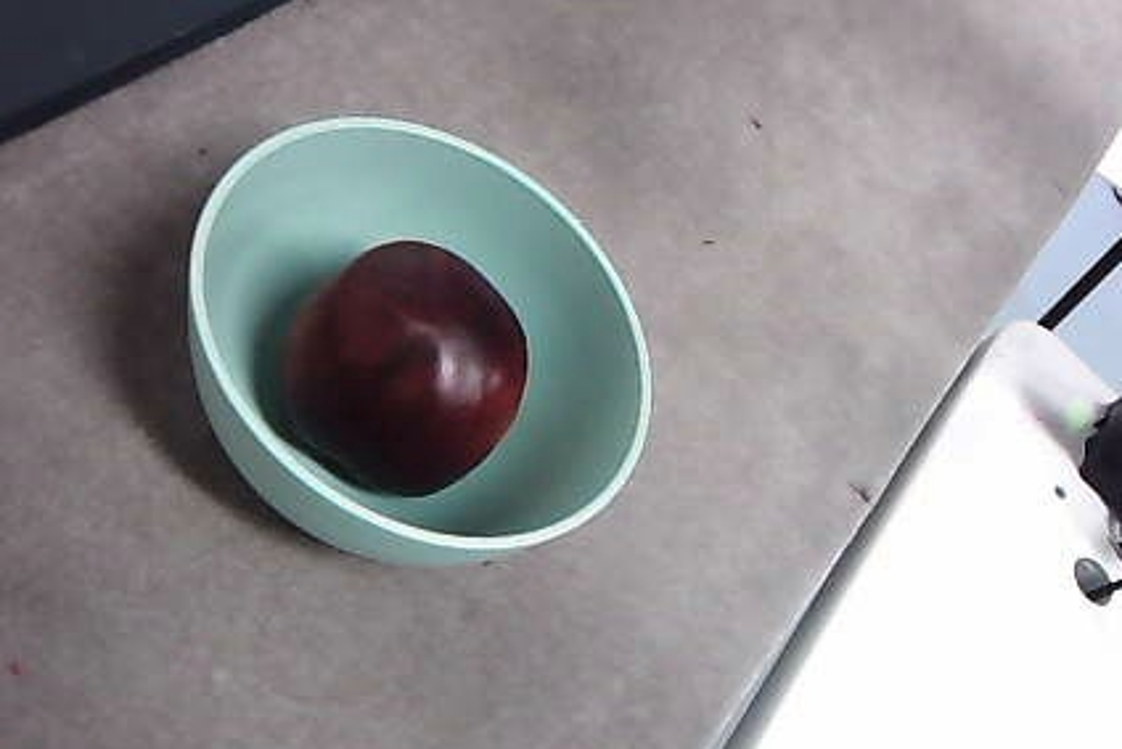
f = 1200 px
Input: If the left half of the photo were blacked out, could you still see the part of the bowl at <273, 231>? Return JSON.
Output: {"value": "no"}
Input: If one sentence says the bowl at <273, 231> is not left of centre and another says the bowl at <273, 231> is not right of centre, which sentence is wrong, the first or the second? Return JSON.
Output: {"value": "the first"}
